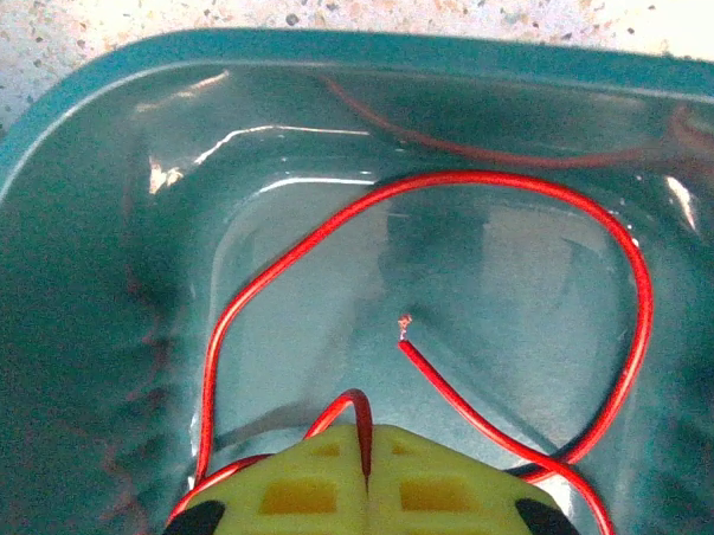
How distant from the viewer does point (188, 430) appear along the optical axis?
14.5cm

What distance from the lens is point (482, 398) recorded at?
0.432 feet

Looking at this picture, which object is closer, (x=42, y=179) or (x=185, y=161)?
(x=42, y=179)

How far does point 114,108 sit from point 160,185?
0.099 ft

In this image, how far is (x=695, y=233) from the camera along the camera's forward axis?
103 mm

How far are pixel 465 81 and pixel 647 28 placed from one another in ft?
0.286

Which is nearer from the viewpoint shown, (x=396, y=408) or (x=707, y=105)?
(x=707, y=105)

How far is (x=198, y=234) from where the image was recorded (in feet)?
0.440

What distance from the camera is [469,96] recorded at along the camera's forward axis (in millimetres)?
73

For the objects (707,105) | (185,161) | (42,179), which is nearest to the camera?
(707,105)

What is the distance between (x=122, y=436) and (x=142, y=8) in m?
0.125

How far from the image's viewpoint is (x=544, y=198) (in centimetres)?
12.2

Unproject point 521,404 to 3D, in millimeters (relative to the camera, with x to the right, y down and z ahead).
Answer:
(47, 39, 130)

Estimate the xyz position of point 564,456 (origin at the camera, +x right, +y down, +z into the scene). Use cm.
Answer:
(5.9, 5.4, 12.9)

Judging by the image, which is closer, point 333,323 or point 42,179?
point 42,179

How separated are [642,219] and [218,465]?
142 mm

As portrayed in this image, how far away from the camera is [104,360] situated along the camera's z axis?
0.115 metres

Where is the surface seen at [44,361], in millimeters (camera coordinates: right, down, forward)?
(-66, 20, 98)

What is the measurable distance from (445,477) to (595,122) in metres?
0.062

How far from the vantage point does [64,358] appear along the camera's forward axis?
0.336 ft

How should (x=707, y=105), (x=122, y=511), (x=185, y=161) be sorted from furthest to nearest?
1. (x=122, y=511)
2. (x=185, y=161)
3. (x=707, y=105)

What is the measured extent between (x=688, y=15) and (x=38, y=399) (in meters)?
0.179

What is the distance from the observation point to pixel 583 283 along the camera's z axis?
0.124 metres
